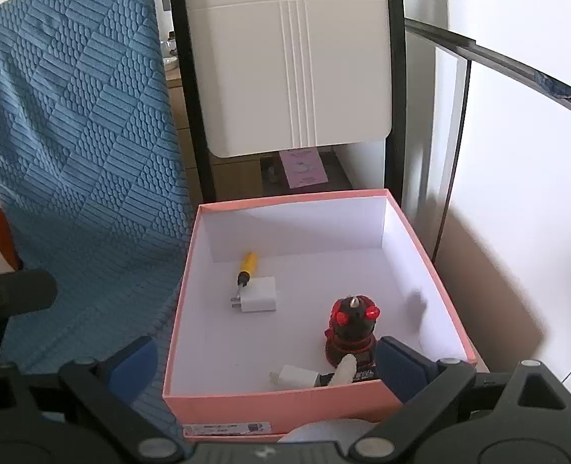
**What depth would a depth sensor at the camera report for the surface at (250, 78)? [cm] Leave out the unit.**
48.2

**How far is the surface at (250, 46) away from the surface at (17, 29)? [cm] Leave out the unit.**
35.9

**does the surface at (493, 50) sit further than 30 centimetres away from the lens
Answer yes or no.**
Yes

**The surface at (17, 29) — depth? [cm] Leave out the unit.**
37.9

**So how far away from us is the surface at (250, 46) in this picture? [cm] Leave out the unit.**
45.6

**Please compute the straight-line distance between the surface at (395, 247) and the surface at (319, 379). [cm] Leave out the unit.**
23.5

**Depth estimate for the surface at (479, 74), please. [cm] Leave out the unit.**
42.6

